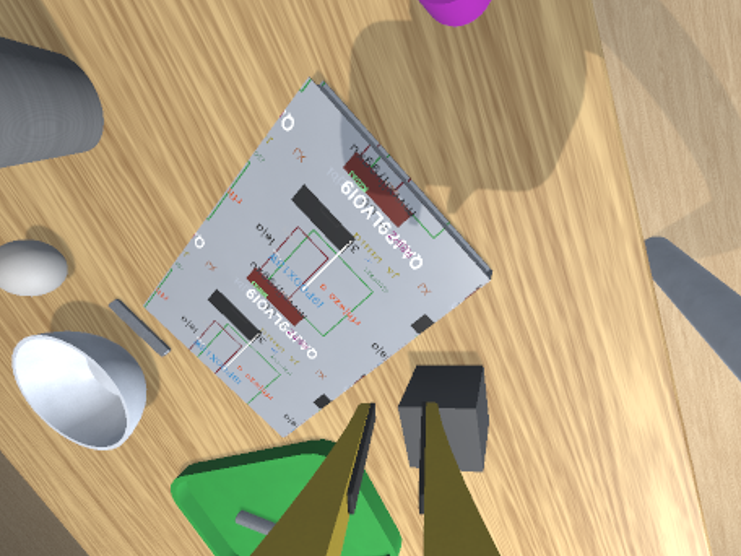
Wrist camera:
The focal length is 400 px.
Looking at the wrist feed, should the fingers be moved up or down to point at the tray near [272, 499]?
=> Looks like down.
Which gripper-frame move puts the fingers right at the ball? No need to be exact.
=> Shift 259 millimetres to the left, 6 millimetres up and 154 millimetres forward.
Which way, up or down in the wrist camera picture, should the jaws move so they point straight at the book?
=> Head up to aim at the book.
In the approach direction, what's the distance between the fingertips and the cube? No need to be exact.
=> The cube: 87 millimetres.
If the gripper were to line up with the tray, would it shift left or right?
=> For the tray, it's left.
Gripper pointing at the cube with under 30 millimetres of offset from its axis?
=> nope
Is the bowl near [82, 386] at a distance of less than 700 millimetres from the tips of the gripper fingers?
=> yep
